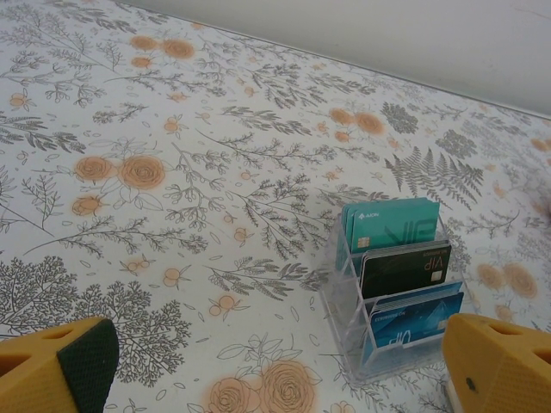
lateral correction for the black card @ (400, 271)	Right
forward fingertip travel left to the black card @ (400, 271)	147 millimetres
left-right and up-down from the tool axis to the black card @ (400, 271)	97 millimetres to the right, 86 millimetres down
